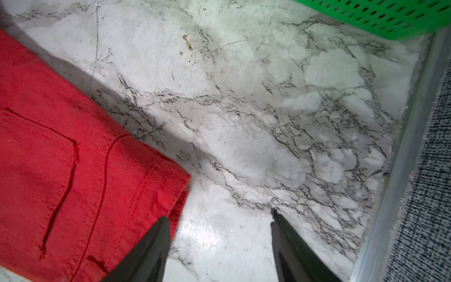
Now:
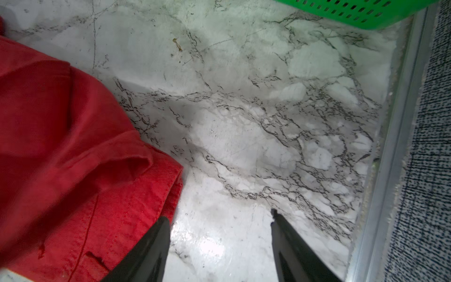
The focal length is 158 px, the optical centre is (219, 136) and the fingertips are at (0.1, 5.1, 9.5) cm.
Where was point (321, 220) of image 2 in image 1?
[328, 234]
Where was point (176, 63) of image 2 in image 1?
[185, 62]
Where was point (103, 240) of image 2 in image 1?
[105, 245]
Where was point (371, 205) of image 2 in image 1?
[377, 219]
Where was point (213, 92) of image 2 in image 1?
[224, 96]
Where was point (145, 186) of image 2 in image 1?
[151, 196]
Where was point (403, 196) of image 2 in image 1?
[407, 210]
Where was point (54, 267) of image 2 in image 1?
[54, 270]
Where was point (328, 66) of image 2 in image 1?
[346, 76]
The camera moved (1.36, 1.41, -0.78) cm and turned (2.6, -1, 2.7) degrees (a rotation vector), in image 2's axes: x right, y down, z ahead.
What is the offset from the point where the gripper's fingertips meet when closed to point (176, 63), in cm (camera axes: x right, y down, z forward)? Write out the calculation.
Match in image 1: (185, 62)
Lens distortion: small
With the camera's turn undone = (185, 62) rotated by (-2.6, 1, -2.7) degrees = (185, 72)
Disparity in x = 185 − 176 = 9 px, too small to triangulate
Depth ≈ 18.8 cm
Right of the camera ≈ -5.2 cm
Down from the camera ≈ -8.1 cm
From the fingertips = (right, down, depth) − fingertips = (-5.2, -8.1, 18.8) − (0.1, 5.1, 9.5) = (-5.3, -13.2, 9.3) cm
Would closing now pinch that exact spot? no
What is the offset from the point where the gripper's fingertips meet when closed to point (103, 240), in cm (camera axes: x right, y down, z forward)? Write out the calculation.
Match in image 1: (105, 245)
Lens distortion: small
With the camera's turn undone = (105, 245) rotated by (-2.6, 1, -2.7) degrees = (111, 260)
Disparity in y = 260 − 240 = 20 px
Pixels from centre = 260 − 136 = 124 px
Depth = (focal length × move down − pixels from centre × move ahead) ÷ disparity = (158 × 1.41 − 124 × (-0.78)) ÷ 20 = (222.78 − (-96.72)) ÷ 20 = 319.5 ÷ 20 = 16.0 cm
Right of the camera ≈ -11.8 cm
Down from the camera ≈ 9.8 cm
From the fingertips = (right, down, depth) − fingertips = (-11.8, 9.8, 16.0) − (0.1, 5.1, 9.5) = (-11.9, 4.7, 6.5) cm
Would closing now pinch that exact spot? no
